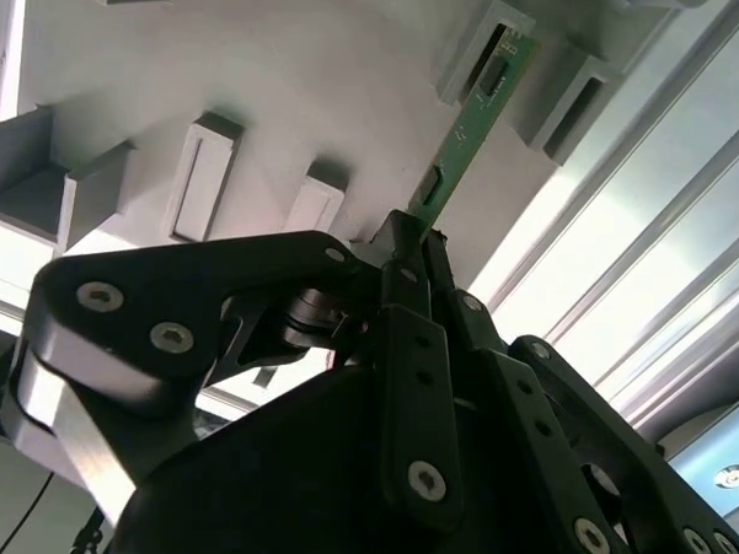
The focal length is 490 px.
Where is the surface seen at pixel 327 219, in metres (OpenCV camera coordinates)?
(-0.017, -0.024, 0.204)

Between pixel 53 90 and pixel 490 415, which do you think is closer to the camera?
pixel 490 415

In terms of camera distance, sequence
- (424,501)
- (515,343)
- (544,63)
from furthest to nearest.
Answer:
(544,63) → (515,343) → (424,501)

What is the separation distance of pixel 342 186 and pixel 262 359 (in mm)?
111

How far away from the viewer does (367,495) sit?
6.5 cm

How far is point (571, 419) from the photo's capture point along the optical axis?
0.356 ft

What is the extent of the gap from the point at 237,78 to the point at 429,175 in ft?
0.282

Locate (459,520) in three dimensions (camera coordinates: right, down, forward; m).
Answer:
(0.012, 0.031, 0.063)

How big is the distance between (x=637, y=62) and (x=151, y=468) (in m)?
0.204

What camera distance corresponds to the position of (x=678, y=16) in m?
0.171

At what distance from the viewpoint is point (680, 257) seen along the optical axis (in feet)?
0.733

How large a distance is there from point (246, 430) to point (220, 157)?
5.81 inches

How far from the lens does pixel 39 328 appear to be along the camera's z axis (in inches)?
2.74

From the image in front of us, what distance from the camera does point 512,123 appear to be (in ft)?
0.619

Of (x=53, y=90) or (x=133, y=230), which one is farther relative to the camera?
(x=133, y=230)

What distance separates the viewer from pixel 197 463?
0.062m

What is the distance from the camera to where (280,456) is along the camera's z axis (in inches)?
2.68

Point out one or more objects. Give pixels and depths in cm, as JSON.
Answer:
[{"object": "grey plastic tray", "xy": [292, 90], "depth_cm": 18.6}]
